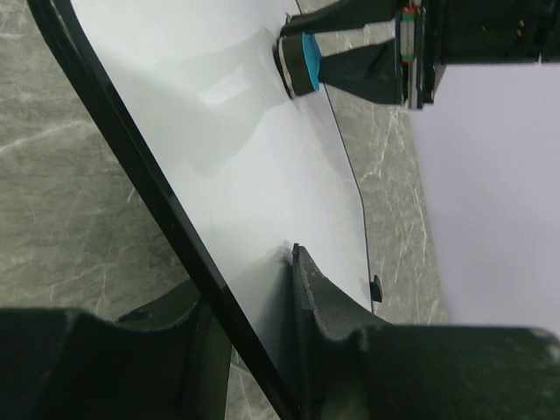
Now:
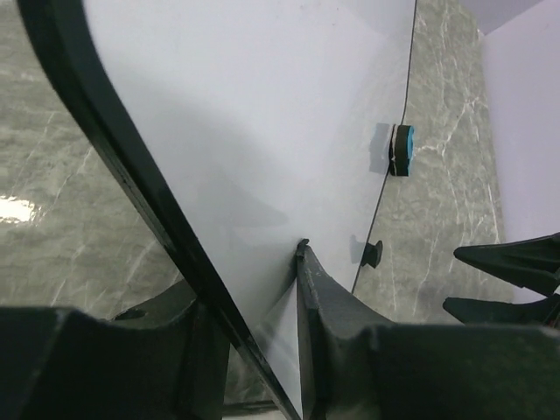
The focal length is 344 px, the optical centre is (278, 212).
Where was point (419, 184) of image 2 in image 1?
[366, 212]
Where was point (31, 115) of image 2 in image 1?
[34, 299]
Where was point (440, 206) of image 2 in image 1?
[383, 225]
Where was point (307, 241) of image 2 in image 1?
moved
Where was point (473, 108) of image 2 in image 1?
[397, 119]
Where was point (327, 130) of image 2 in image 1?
hidden
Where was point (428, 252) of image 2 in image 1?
[379, 272]
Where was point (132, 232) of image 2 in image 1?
hidden
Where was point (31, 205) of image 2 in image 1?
hidden
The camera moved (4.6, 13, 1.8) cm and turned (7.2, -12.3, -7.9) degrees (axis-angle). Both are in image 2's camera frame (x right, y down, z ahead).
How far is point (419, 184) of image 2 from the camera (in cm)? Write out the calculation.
In image 1: (366, 212)
Lens distortion: small
Corrected for the turn = (366, 212) rotated by (-7.2, 12.3, 7.9) degrees = (448, 276)
Disparity in y = 276 − 184 = 92 px
Pixels from centre = 276 − 212 = 64 px
Depth = (focal length × move down − pixels from centre × move ahead) / disparity = (344 × 13 − 64 × 1.8) / 92 = (4472 − 115.2) / 92 = 4356.8 / 92 = 47.4 cm
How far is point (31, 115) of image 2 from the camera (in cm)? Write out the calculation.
In image 1: (34, 299)
Lens distortion: small
Corrected for the turn = (34, 299) rotated by (-7.2, 12.3, 7.9) degrees = (115, 306)
Disparity in y = 306 − 115 = 191 px
Pixels from centre = 306 − 212 = 94 px
Depth = (focal length × move down − pixels from centre × move ahead) / disparity = (344 × 13 − 94 × 1.8) / 191 = (4472 − 169.2) / 191 = 4302.8 / 191 = 22.5 cm
